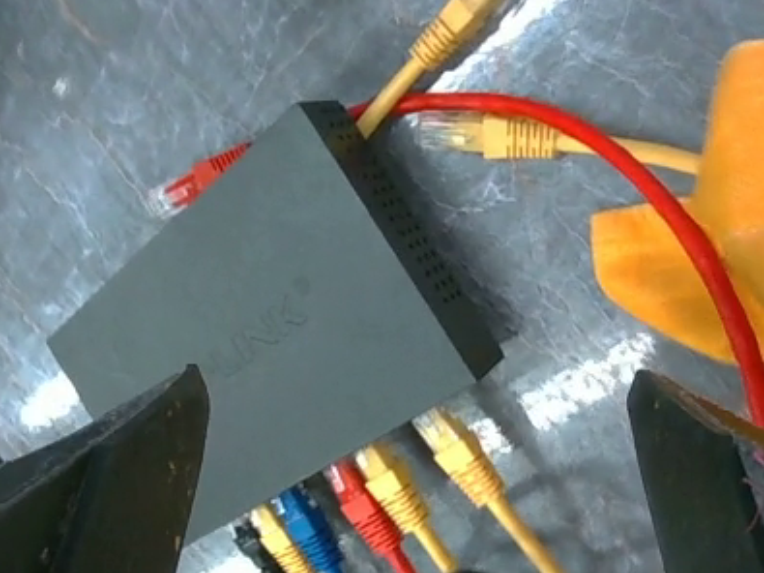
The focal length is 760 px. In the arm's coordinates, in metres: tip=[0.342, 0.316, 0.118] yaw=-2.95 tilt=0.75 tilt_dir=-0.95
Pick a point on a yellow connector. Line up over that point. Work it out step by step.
Yellow connector: pixel (463, 16)
Where the gripper would land: (541, 291)
Offset right in the image ~ -0.021 m
Offset up in the image ~ 0.085 m
Image right, in the arm's axes = (cos(yaw), sin(yaw)) = (cos(-2.95), sin(-2.95)) = (-0.982, -0.190)
Image up, in the arm's axes = (-sin(yaw), cos(yaw)) = (0.190, -0.982)
Move = offset right * image right + offset up * image up = -0.021 * (-0.982, -0.190) + 0.085 * (0.190, -0.982) = (0.037, -0.079) m
Goal = tip + move = (0.342, 0.316) + (0.037, -0.079) = (0.379, 0.237) m
Length of the move = sqrt(0.037**2 + (-0.079)**2) = 0.087 m
Lined up to begin with (within 0.02 m)? 0.087 >= 0.02, so no
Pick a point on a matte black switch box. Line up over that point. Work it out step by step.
Matte black switch box: pixel (300, 285)
Where the gripper would land: (541, 291)
Offset right in the image ~ -0.070 m
Offset up in the image ~ 0.003 m
Image right, in the arm's axes = (cos(yaw), sin(yaw)) = (cos(-2.95), sin(-2.95)) = (-0.982, -0.190)
Image up, in the arm's axes = (-sin(yaw), cos(yaw)) = (0.190, -0.982)
Move = offset right * image right + offset up * image up = -0.070 * (-0.982, -0.190) + 0.003 * (0.190, -0.982) = (0.069, 0.010) m
Goal = tip + move = (0.342, 0.316) + (0.069, 0.010) = (0.411, 0.326) m
Length of the move = sqrt(0.069**2 + 0.010**2) = 0.070 m
Lined up to begin with (within 0.02 m)? 0.070 >= 0.02, so no
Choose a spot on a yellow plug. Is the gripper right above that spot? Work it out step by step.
Yellow plug: pixel (273, 539)
Where the gripper would land: (541, 291)
Offset right in the image ~ -0.095 m
Offset up in the image ~ -0.098 m
Image right, in the arm's axes = (cos(yaw), sin(yaw)) = (cos(-2.95), sin(-2.95)) = (-0.982, -0.190)
Image up, in the arm's axes = (-sin(yaw), cos(yaw)) = (0.190, -0.982)
Move = offset right * image right + offset up * image up = -0.095 * (-0.982, -0.190) + (-0.098) * (0.190, -0.982) = (0.075, 0.114) m
Goal = tip + move = (0.342, 0.316) + (0.075, 0.114) = (0.417, 0.430) m
Length of the move = sqrt(0.075**2 + 0.114**2) = 0.136 m
Lined up (within 0.02 m)? 0.136 >= 0.02, so no
